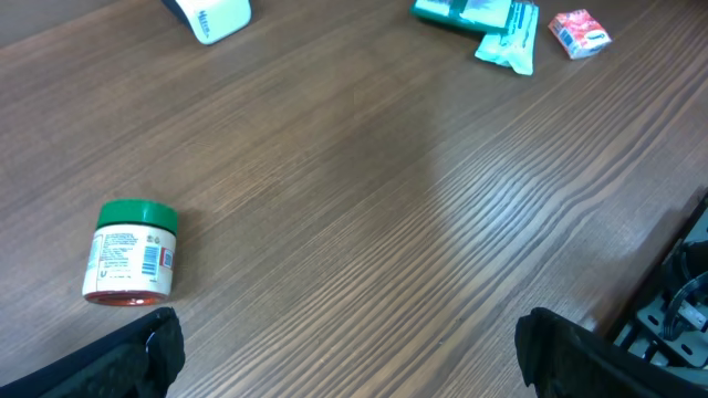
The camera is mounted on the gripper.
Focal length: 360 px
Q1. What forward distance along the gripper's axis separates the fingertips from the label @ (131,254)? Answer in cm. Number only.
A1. 17.5

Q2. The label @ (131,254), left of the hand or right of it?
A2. left

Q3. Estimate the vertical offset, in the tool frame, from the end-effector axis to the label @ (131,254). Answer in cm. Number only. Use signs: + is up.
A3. -9.9

